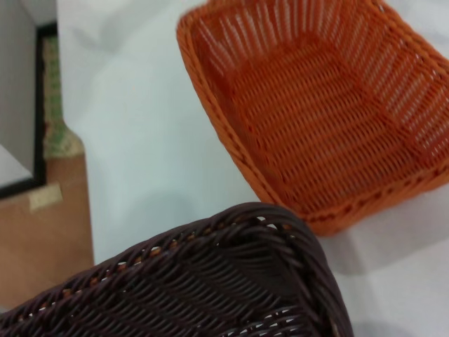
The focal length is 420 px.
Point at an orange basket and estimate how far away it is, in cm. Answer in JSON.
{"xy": [323, 94], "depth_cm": 47.8}
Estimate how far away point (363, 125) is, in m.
0.448
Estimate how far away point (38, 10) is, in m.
1.620
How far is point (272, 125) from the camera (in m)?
0.463
